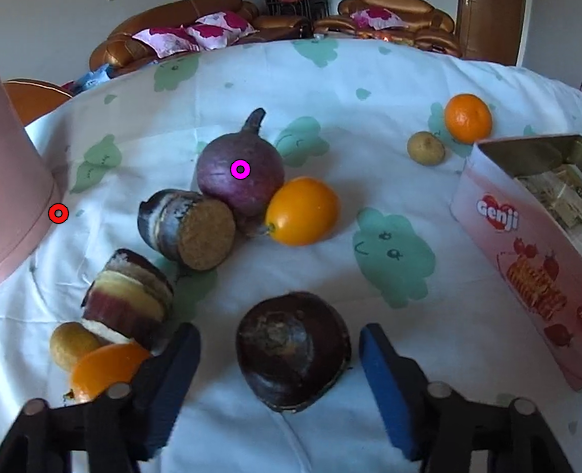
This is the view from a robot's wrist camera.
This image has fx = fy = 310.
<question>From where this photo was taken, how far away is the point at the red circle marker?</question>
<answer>Estimated at 0.203m.</answer>
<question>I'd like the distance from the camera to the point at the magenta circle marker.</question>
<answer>The camera is 0.153m from the point at the magenta circle marker.</answer>
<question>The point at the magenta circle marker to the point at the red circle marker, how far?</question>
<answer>Close to 0.173m.</answer>
